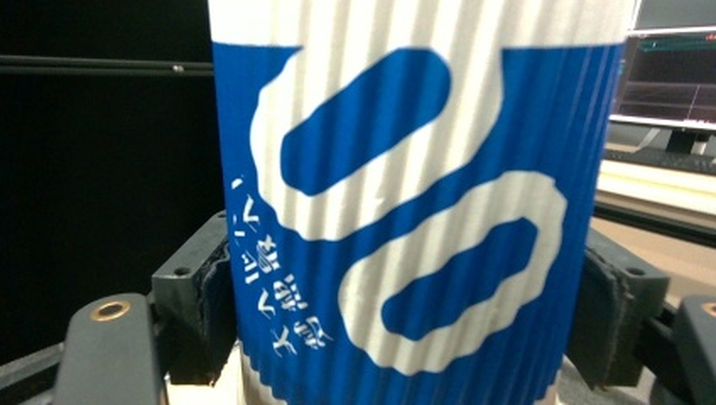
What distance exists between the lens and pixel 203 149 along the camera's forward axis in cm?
118.7

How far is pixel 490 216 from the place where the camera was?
0.050 metres

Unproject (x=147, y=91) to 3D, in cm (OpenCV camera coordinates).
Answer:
(-59.5, -31.4, 103.6)

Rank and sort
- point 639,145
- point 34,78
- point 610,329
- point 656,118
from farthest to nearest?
point 639,145
point 656,118
point 34,78
point 610,329

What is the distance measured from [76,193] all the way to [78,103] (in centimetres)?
23.3

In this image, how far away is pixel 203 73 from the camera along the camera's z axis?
1.133 m

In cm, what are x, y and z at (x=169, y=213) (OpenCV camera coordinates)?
(-59.2, 3.6, 115.4)

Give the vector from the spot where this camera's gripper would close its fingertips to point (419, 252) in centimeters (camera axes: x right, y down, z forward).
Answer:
(0.0, 0.0, -6.2)

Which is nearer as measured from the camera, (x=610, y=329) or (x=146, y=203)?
(x=610, y=329)

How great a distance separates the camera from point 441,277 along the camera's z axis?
0.052 meters

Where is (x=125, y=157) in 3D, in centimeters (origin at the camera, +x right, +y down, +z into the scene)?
(-65.3, -12.6, 103.0)

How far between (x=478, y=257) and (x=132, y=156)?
1.198 metres

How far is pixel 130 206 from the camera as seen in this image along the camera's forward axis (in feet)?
3.497

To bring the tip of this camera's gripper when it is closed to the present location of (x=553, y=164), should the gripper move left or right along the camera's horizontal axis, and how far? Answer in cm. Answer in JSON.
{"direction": "right", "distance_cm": 1.8}

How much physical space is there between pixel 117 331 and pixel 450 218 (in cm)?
5.3

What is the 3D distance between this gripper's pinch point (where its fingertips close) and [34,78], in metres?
1.115

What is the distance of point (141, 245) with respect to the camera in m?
1.110

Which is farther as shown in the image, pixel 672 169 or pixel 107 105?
pixel 672 169

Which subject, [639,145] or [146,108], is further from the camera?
[639,145]

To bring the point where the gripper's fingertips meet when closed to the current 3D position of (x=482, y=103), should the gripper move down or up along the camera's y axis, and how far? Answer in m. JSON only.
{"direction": "up", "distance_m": 0.019}

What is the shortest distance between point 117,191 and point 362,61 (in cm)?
120.1

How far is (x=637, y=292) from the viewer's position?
0.064 metres

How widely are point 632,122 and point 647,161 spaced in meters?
0.228

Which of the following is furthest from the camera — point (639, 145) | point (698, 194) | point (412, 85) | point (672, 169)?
point (639, 145)

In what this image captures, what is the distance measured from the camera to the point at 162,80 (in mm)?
1058

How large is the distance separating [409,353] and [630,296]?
0.042 m

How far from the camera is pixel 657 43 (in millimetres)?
1411
